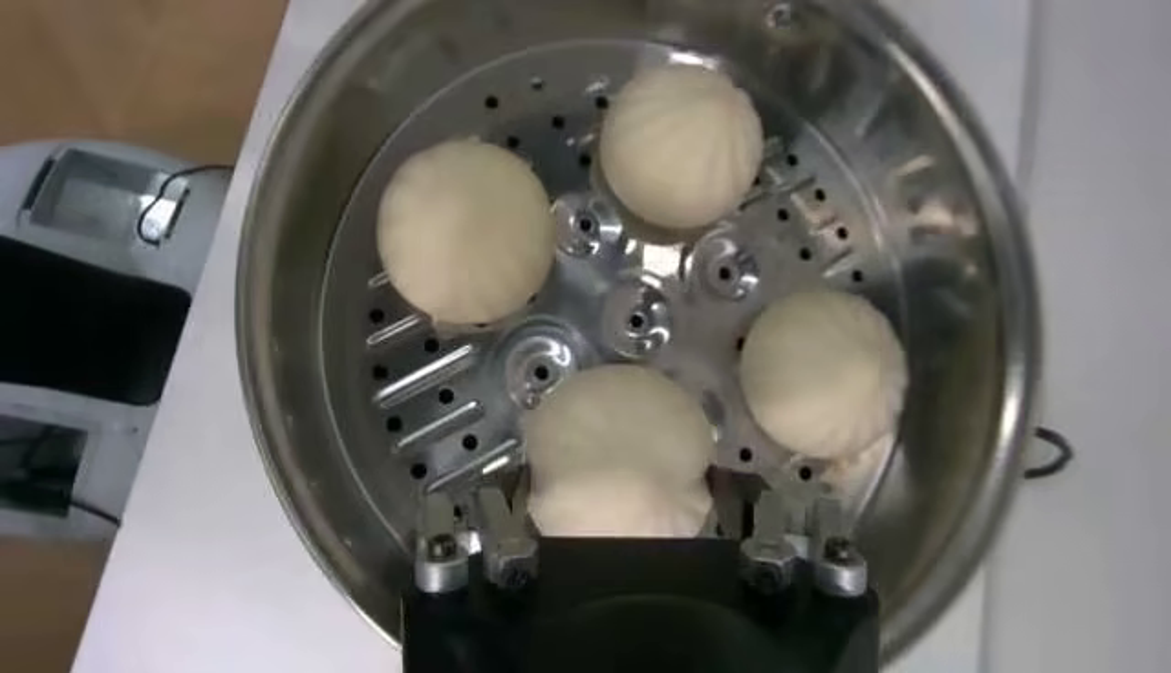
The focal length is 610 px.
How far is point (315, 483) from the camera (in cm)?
19.4
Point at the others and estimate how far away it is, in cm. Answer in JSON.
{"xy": [467, 231], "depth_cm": 22.9}
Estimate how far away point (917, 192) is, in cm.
26.5
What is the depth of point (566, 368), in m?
0.27
